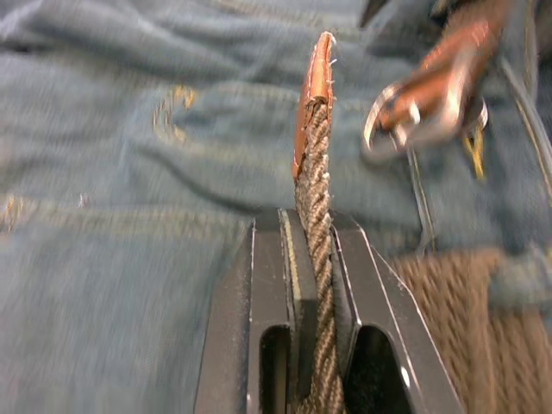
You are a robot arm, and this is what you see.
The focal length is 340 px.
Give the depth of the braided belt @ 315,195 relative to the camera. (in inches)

3.0 in

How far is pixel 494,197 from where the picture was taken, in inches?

4.4 in

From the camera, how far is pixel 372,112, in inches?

5.7 in

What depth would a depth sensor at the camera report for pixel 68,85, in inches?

6.7 in

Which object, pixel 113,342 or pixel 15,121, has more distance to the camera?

pixel 15,121

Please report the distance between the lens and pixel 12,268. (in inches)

5.8 in

